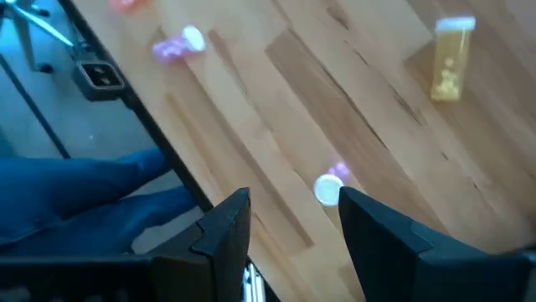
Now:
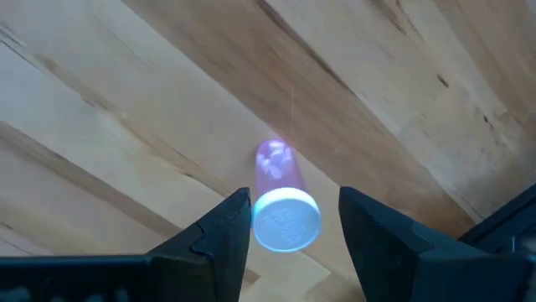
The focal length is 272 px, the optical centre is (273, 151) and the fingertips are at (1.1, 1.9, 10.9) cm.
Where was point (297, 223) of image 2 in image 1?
[333, 189]
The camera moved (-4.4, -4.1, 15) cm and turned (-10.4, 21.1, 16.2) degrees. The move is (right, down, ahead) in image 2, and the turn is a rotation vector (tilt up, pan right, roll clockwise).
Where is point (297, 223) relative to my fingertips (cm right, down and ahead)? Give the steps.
Same point in image 1: (333, 189)
Lens distortion: small
Corrected for the turn = (333, 189) rotated by (10.4, -21.1, -16.2) degrees = (234, 136)
Shift in y = 136 − 223 = -87 px
Pixels from centre = 136 − 151 = -15 px
Depth = (focal length × move down − pixels from centre × move ahead) ÷ shift = (272 × (-4.1) − (-15) × 15) ÷ (-87) = (-1115.2 − (-225)) ÷ (-87) = -890.2 ÷ (-87) = 10.2 cm
Right of the camera = (x − centre x) × depth ÷ focal length = (297 − 273) × 10.2 ÷ 272 = 0.9 cm
Down from the camera = (y − centre y) × depth ÷ focal length = (223 − 151) × 10.2 ÷ 272 = 2.7 cm
From the fingertips = (right, down, depth) − fingertips = (0.9, 2.7, 10.2) − (1.1, 1.9, 10.9) = (-0.2, 0.8, -0.7) cm
Between the fingers? yes
